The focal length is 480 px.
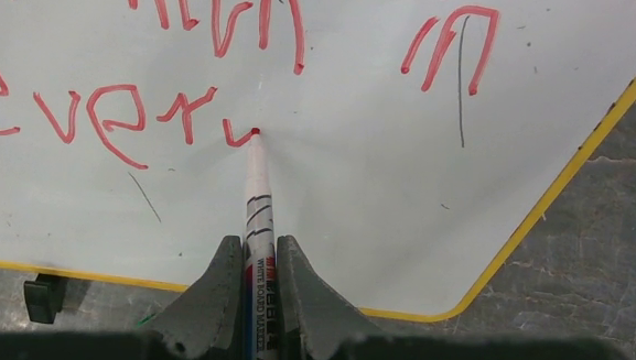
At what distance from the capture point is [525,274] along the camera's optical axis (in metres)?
0.322

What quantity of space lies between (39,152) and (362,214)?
14.3 centimetres

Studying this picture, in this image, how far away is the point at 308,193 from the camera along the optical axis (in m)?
0.208

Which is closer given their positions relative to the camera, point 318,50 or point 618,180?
point 318,50

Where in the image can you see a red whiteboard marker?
(255,184)

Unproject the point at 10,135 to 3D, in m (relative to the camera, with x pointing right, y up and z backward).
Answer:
(-0.128, 0.019, -0.186)

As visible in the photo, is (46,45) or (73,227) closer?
(46,45)

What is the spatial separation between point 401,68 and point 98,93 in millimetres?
112

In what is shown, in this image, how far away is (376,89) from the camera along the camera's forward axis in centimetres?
17.3

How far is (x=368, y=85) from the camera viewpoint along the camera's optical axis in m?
0.172

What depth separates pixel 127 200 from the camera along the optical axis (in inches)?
8.36

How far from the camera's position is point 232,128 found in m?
0.185

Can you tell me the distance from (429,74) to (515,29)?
0.095 ft

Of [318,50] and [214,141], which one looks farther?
[214,141]

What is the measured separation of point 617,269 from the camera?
334 millimetres

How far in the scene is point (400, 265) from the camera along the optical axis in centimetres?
24.1

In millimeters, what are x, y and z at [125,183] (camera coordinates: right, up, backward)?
(-86, -2, -205)

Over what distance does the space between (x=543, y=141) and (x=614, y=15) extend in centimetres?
4.9
